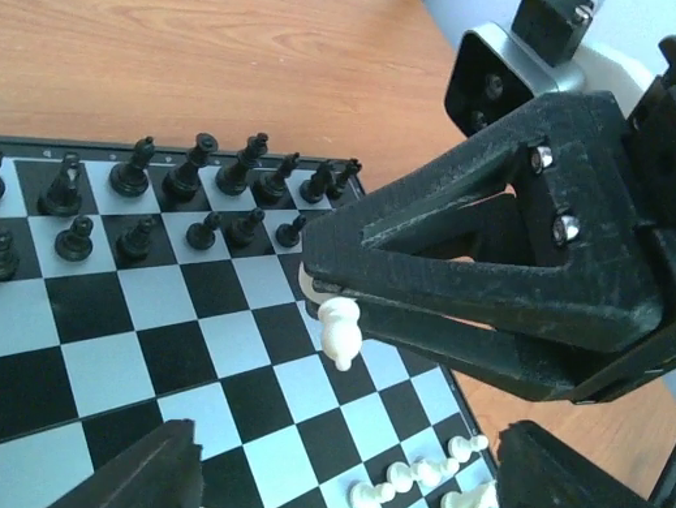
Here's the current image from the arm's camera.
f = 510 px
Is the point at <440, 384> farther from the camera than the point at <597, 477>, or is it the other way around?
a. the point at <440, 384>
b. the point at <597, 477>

a

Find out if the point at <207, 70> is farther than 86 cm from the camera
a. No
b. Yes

a

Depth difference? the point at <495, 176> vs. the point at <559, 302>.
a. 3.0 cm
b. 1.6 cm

a

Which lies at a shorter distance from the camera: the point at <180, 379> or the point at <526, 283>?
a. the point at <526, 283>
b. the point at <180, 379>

a

